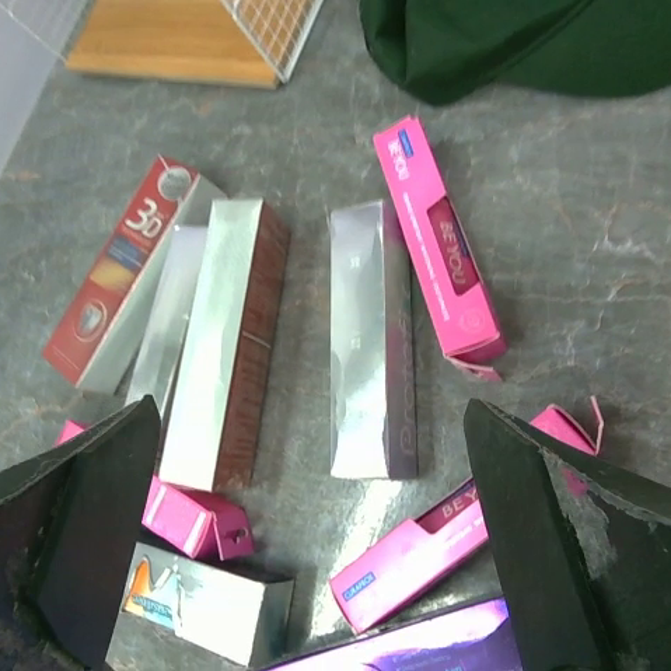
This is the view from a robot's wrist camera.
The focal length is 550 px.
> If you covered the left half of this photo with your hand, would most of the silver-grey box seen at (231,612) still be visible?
No.
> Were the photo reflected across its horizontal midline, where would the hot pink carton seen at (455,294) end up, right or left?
Right.
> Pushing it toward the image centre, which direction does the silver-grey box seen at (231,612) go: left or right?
Right.
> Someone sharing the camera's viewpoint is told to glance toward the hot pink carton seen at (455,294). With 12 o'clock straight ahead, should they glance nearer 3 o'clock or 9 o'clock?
3 o'clock.
